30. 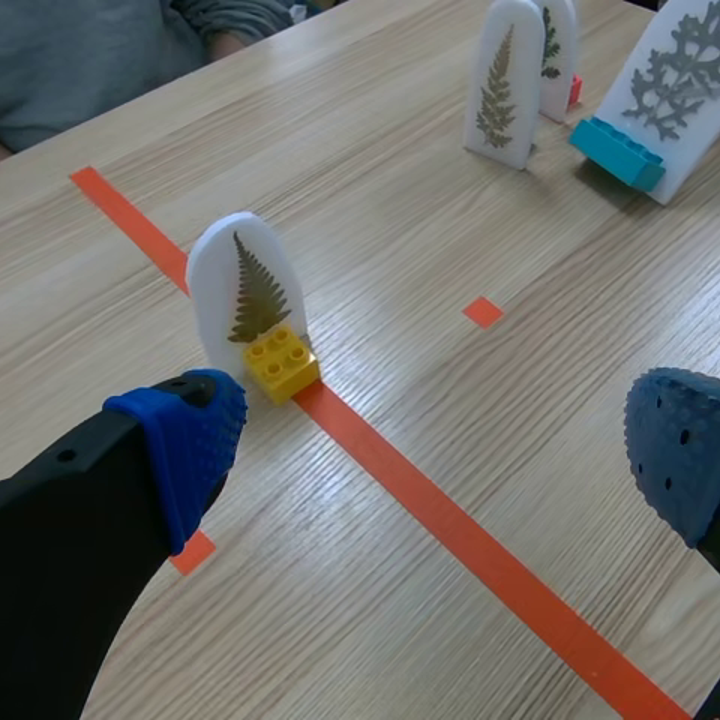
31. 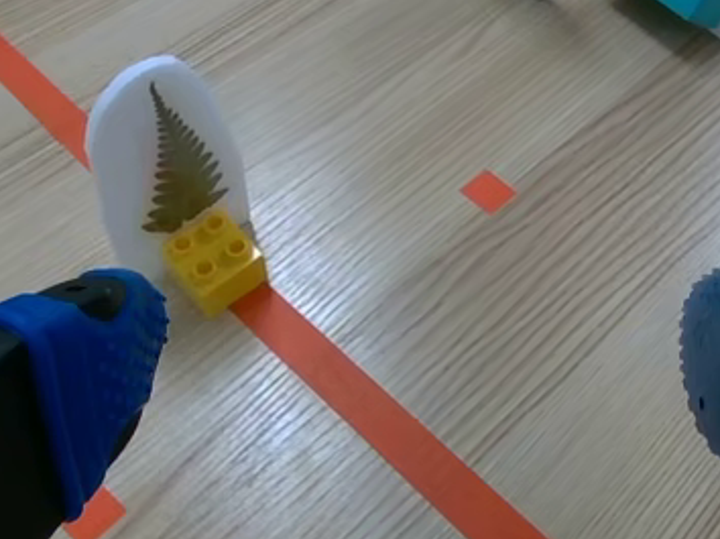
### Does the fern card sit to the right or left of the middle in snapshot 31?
left

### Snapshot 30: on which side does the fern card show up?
left

